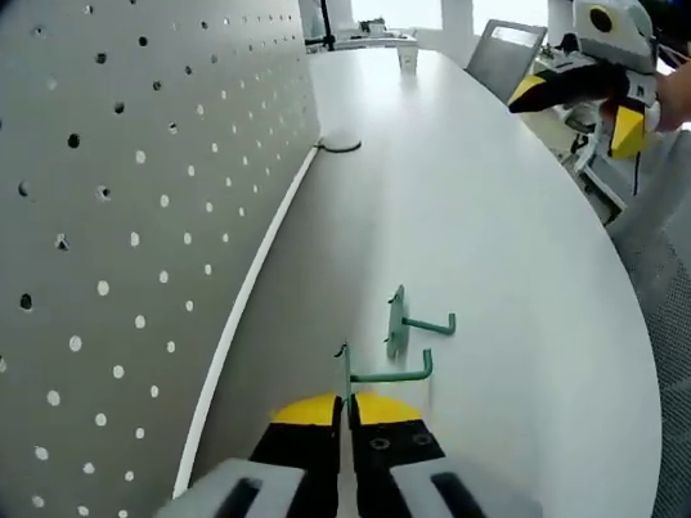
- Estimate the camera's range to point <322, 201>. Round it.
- 26 centimeters
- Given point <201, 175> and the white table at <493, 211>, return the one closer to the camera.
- Point <201, 175>
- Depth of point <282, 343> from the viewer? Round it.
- 16 centimeters
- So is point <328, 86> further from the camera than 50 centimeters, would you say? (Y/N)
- Y
